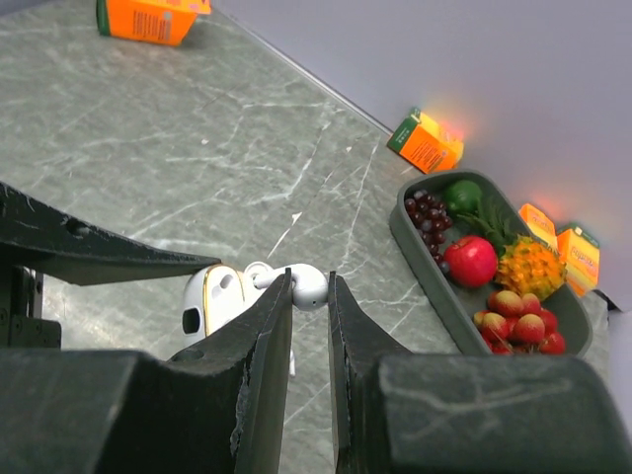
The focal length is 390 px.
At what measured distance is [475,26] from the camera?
23.84 inches

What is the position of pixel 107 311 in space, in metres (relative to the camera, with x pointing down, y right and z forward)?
(0.082, -0.231, 0.413)

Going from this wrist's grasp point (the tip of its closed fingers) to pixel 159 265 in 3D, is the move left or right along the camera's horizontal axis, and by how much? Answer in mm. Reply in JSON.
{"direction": "left", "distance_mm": 73}

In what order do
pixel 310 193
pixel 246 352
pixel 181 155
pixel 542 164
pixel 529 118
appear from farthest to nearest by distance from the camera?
1. pixel 542 164
2. pixel 529 118
3. pixel 310 193
4. pixel 181 155
5. pixel 246 352

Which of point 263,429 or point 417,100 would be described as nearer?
point 263,429

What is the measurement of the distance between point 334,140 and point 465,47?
0.263m

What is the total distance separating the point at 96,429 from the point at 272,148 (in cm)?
61.8

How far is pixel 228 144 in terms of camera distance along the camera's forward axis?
1.947 ft

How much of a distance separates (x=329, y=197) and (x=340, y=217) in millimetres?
38

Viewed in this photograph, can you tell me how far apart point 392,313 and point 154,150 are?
40.6 centimetres

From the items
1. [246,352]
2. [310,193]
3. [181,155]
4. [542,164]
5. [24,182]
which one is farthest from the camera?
[542,164]

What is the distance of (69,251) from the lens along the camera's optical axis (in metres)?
0.149

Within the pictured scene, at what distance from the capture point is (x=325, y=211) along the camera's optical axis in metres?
0.602

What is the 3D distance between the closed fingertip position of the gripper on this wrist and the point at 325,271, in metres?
0.401

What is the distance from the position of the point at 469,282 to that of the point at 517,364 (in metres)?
0.599

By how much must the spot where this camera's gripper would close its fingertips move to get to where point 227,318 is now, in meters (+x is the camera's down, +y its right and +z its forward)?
(0.023, -0.042, 0.043)

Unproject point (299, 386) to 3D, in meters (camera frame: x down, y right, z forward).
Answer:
(0.177, -0.028, 0.453)

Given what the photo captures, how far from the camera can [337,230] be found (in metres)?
0.593

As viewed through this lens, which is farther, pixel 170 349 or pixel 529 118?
pixel 529 118

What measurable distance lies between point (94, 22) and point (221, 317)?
64.6 centimetres

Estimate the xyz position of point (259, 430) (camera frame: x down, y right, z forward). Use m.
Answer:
(0.036, -0.012, 0.071)

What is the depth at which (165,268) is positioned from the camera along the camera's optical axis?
0.190m

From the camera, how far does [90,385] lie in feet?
0.105

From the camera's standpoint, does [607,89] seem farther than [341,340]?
Yes

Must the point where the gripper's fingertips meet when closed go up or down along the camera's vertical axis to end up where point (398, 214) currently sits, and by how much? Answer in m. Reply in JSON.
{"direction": "up", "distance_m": 0.049}

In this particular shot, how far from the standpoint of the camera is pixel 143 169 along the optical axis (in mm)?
515

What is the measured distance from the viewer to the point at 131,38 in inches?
24.30
